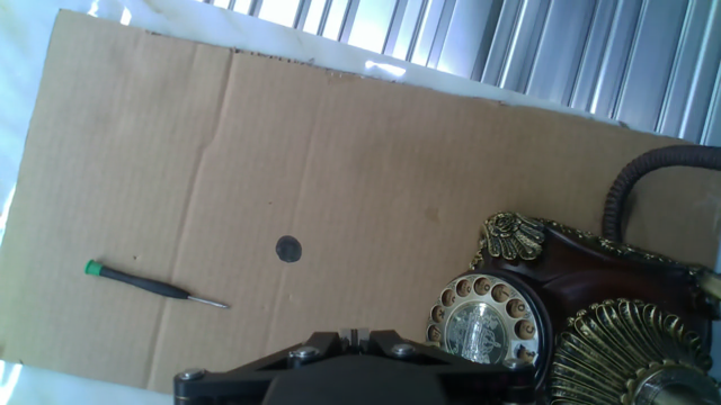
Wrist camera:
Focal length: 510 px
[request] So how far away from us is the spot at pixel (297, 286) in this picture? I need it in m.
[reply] Approximately 0.418 m.
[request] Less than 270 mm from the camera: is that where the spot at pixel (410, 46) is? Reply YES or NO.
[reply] NO
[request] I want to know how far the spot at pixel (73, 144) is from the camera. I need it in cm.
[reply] The depth is 42.0 cm.
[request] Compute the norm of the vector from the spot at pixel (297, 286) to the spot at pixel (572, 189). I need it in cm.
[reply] Roughly 24.2 cm in a straight line.
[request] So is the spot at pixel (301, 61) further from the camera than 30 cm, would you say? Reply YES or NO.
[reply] YES
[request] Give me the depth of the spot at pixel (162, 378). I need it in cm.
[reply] I'd estimate 41.3 cm.
